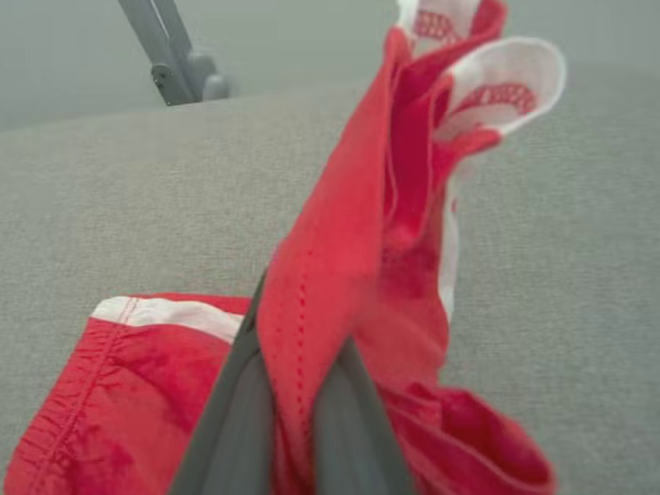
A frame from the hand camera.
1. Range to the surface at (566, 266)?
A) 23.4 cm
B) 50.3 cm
A)
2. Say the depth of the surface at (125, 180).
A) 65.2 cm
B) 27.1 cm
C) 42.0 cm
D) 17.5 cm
B)
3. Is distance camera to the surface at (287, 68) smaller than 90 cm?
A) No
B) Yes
B)
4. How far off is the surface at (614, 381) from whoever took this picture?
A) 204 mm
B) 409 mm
A)
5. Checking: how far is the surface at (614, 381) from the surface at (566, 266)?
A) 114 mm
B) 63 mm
B)
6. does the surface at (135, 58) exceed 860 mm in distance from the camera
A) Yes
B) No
B)
